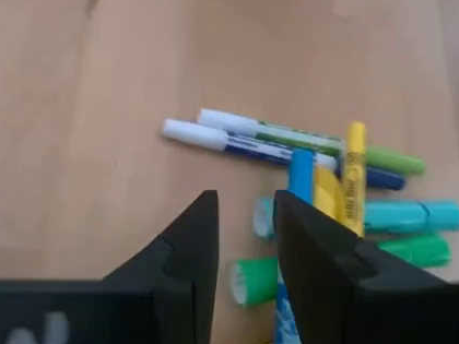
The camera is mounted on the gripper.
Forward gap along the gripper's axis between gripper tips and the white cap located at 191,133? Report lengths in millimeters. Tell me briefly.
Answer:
Something like 63 mm.
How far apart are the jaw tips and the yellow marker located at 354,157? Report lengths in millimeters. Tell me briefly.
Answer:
About 84 mm.
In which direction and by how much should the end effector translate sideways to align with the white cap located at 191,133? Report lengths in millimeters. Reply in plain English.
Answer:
17 mm left to line up with the white cap located at 191,133.
